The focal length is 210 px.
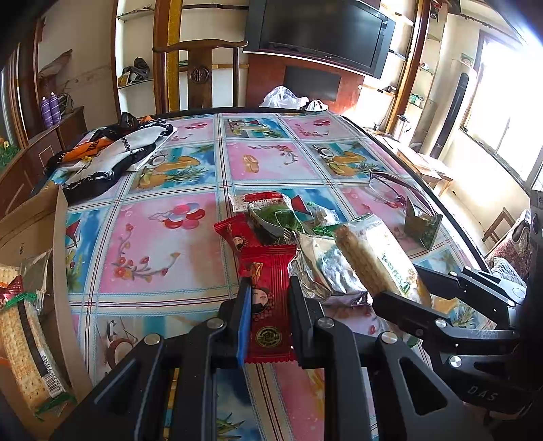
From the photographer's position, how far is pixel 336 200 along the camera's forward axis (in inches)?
10.55

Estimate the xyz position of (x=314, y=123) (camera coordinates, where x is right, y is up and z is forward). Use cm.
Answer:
(10.9, 26.1, 46.4)

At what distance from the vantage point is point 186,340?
0.218 ft

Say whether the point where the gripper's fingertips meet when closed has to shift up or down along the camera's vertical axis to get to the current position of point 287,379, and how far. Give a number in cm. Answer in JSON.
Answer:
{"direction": "down", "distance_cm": 7.4}

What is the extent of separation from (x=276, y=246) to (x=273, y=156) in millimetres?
236

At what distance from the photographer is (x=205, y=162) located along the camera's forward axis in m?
0.29

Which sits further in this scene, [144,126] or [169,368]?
[144,126]

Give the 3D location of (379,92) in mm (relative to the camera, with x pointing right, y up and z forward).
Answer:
(1091, 1365, 1549)

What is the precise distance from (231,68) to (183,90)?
14.52 inches

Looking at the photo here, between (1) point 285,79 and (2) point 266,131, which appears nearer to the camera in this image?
(2) point 266,131

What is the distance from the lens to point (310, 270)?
166mm

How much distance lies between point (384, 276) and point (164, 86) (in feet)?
3.58

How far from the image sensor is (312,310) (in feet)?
0.29

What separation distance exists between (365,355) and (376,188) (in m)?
0.29

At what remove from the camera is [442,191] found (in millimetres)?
1338

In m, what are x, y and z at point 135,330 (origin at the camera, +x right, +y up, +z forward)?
(-0.108, -0.083, 0.128)

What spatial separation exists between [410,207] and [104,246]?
14.73 inches

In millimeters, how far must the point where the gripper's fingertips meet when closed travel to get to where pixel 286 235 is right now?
62

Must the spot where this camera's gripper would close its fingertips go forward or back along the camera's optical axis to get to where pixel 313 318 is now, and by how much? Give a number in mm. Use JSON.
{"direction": "back", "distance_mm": 47}

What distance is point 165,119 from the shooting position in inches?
16.87

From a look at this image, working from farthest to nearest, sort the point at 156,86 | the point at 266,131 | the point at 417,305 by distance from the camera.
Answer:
the point at 156,86, the point at 266,131, the point at 417,305

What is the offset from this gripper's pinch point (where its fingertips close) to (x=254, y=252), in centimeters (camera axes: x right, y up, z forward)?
(-1.0, 2.0, -0.6)

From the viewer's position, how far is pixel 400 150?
4.294 feet

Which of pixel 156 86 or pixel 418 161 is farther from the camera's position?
pixel 418 161

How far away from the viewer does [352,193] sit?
0.29 meters

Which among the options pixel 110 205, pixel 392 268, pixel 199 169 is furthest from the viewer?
pixel 199 169

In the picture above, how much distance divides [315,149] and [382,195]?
0.15m
